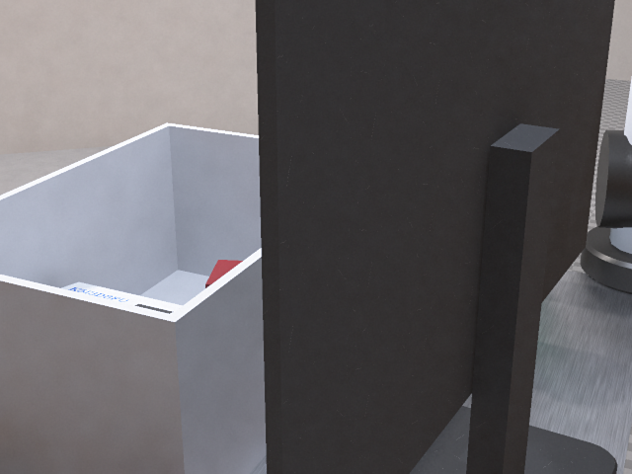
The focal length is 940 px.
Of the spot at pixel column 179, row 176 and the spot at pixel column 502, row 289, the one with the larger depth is the spot at pixel column 179, row 176.
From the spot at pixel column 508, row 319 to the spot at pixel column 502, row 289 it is 0.02 m.
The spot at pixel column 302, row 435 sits 0.41 m from the camera.
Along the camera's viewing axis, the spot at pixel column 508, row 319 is 0.58 m out.
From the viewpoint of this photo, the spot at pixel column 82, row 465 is 0.67 m away.
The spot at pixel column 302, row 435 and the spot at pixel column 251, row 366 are 0.29 m apart.
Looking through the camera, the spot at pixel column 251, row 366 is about 0.69 m away.
